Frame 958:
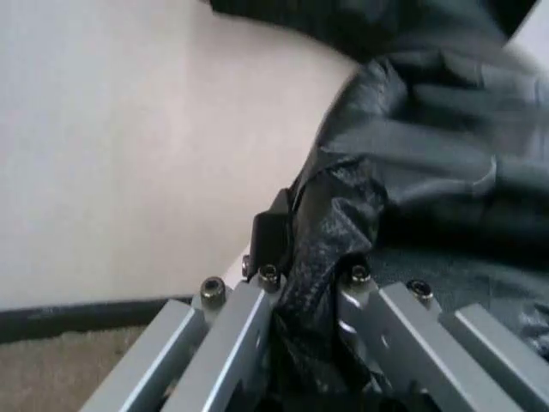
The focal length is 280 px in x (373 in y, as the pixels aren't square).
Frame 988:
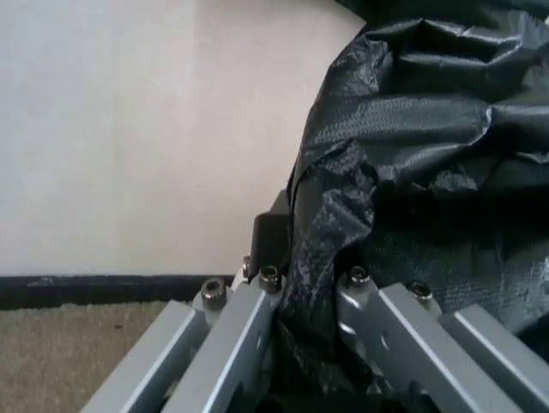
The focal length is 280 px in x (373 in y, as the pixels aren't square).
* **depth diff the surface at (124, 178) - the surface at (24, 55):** 90 mm
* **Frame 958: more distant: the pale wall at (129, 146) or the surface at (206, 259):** the surface at (206, 259)
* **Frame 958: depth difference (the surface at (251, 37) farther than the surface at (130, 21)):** 38 mm
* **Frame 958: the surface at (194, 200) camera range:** 363 mm
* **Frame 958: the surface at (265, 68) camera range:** 293 mm
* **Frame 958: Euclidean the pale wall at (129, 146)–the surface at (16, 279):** 211 mm
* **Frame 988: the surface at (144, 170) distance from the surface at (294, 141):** 183 mm
